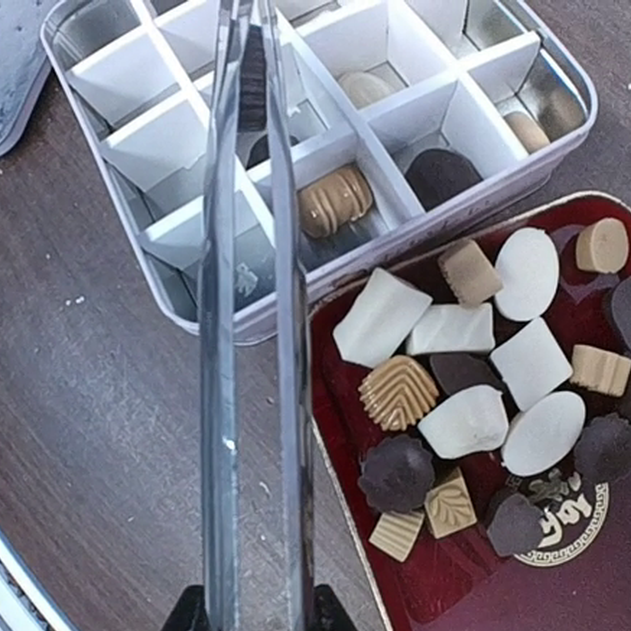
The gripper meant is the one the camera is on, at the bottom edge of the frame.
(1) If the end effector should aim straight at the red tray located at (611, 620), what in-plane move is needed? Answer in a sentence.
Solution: You point straight at the red tray located at (611, 620) after moving 17.1 cm right and 10.1 cm down.
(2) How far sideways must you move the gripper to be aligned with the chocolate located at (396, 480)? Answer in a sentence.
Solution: Seen from the wrist camera, the chocolate located at (396, 480) is offset from the fingertips by 5.3 cm right.
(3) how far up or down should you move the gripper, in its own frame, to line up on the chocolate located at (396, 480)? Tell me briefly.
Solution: Move the gripper 3.1 cm down.
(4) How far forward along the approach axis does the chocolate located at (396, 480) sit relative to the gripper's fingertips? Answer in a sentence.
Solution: Along the gripper's pointing direction, the chocolate located at (396, 480) lies ahead of the fingertips by 7.7 cm.
